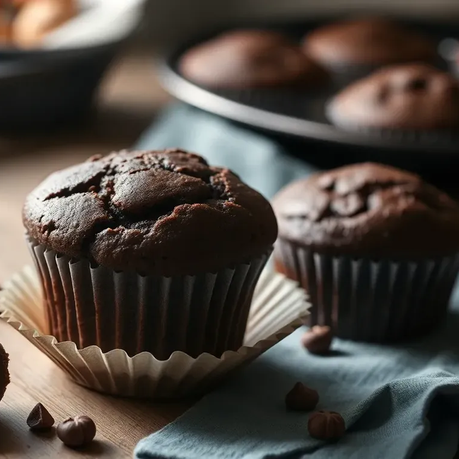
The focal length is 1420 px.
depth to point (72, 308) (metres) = 0.426
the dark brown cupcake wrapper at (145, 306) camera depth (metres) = 0.414
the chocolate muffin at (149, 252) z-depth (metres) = 0.403
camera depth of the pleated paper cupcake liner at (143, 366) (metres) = 0.410
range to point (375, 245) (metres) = 0.451
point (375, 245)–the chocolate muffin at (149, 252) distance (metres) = 0.086
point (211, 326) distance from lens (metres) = 0.426
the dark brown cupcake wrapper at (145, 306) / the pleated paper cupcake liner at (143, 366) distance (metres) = 0.017
